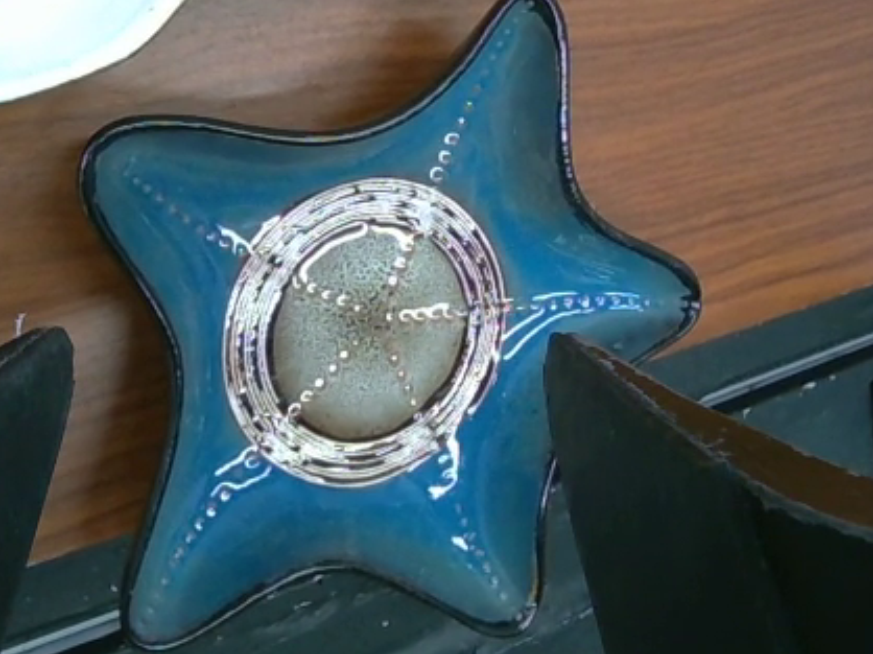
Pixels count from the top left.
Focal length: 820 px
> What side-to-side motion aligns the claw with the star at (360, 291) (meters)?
0.011 to the right
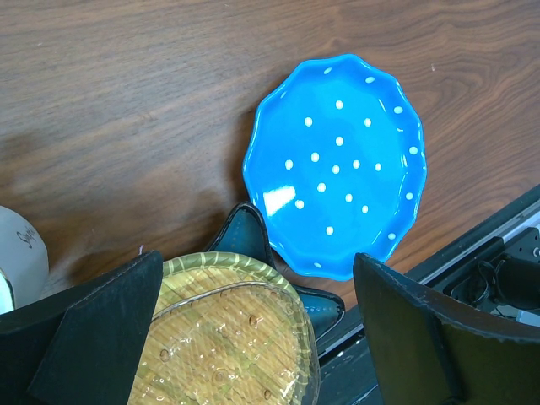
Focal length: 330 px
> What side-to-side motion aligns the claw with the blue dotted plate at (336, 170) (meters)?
0.065 to the right
